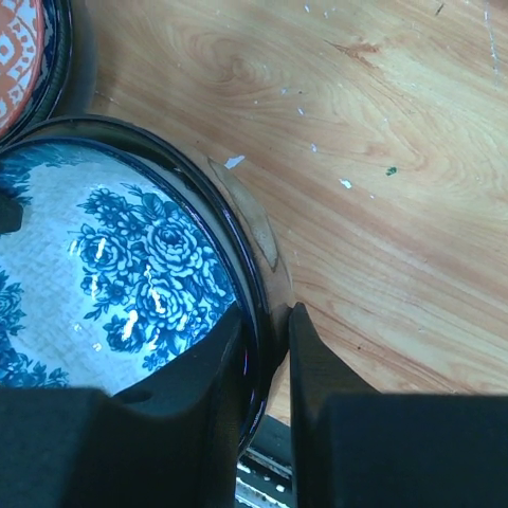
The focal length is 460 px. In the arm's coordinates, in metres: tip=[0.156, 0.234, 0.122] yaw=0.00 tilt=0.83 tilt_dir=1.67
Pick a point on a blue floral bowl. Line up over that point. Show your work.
Blue floral bowl: pixel (98, 290)
Where the gripper would land: (297, 278)
Offset right in the image ~ -0.071 m
Offset up in the image ~ 0.003 m
Image right, in the arm's axes = (cos(yaw), sin(yaw)) = (cos(0.00), sin(0.00)) = (1.000, 0.000)
Image up, in the arm's axes = (-sin(yaw), cos(yaw)) = (0.000, 1.000)
Move = offset right * image right + offset up * image up = -0.071 * (1.000, 0.000) + 0.003 * (0.000, 1.000) = (-0.071, 0.003) m
Target = tip + move = (0.156, 0.234) + (-0.071, 0.003) = (0.085, 0.237) m
Length of the move = sqrt((-0.071)**2 + 0.003**2) = 0.071 m
Already lined up (within 0.02 m)? 0.071 >= 0.02, so no
